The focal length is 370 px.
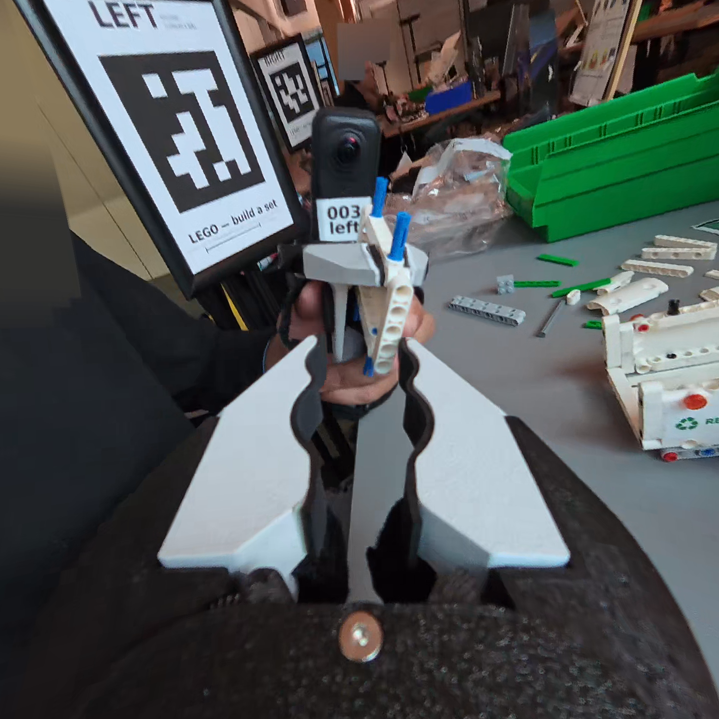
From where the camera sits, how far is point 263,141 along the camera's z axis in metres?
0.55

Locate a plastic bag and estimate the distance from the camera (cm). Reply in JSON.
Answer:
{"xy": [457, 194], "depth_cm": 53.7}

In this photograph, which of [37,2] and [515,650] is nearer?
[515,650]

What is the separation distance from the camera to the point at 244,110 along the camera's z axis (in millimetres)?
521

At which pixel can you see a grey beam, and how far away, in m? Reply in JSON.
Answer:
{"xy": [485, 310], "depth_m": 0.369}

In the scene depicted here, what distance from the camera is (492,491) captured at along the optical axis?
0.07m

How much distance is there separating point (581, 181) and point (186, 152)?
18.00 inches

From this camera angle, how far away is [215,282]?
1.660 ft

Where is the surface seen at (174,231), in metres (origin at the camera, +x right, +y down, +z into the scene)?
(-0.221, -0.152, 0.459)

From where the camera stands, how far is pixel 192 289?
0.48 m

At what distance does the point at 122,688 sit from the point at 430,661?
0.04 metres

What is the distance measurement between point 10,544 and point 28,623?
0.04 m

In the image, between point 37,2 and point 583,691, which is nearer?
point 583,691

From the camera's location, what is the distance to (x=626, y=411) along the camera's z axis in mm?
217

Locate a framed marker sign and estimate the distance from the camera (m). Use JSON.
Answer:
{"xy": [163, 127], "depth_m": 0.442}

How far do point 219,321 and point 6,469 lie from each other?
2.015 feet

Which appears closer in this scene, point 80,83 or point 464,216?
point 80,83

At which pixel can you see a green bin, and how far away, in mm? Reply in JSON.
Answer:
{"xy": [667, 151], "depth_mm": 392}

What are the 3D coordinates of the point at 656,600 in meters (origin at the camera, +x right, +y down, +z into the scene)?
(0.046, 0.037, 0.054)

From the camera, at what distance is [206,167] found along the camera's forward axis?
0.49 meters

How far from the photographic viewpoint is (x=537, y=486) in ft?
0.24
